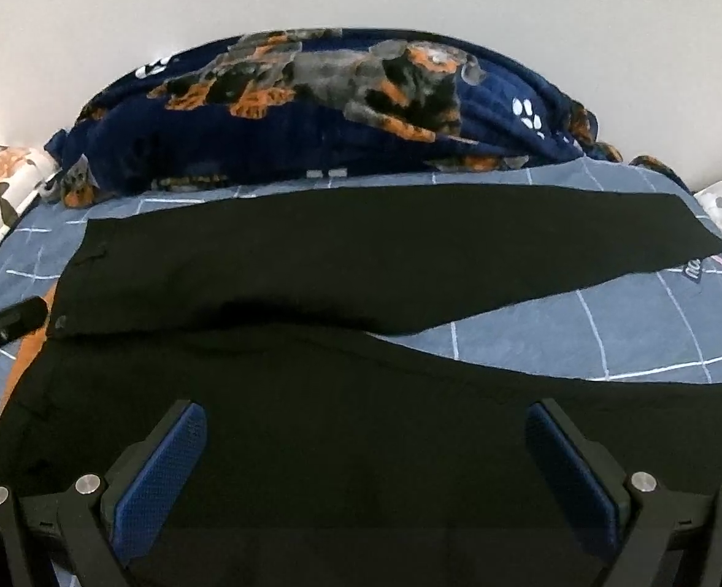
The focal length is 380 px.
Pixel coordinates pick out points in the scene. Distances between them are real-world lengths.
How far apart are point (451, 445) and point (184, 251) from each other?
27.5 cm

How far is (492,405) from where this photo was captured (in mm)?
229

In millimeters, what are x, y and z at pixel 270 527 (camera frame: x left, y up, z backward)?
(51, -133, -180)

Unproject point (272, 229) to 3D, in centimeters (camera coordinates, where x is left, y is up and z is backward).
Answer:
(8.3, 6.0, -34.3)

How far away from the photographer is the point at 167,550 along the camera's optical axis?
0.162m

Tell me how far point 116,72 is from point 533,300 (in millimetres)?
730

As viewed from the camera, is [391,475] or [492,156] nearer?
[391,475]

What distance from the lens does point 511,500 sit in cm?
18.8

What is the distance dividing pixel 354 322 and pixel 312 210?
143 mm

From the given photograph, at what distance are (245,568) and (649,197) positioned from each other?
2.055 ft

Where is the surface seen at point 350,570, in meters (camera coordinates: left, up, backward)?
(0.006, -0.150, -0.164)

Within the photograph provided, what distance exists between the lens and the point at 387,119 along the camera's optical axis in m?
0.394

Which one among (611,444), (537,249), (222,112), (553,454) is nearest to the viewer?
(553,454)

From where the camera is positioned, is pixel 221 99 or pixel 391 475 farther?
pixel 221 99

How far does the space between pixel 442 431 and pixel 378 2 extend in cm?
55.5

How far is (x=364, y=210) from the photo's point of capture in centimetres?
36.8

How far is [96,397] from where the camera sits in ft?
0.763

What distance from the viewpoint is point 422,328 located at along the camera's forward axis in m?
0.286

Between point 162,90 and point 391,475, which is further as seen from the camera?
point 162,90

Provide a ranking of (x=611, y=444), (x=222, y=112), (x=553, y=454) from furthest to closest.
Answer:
(x=222, y=112) > (x=611, y=444) > (x=553, y=454)

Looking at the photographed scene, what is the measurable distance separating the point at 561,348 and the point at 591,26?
0.550 meters

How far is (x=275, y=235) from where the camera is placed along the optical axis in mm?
334

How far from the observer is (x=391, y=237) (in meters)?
0.340
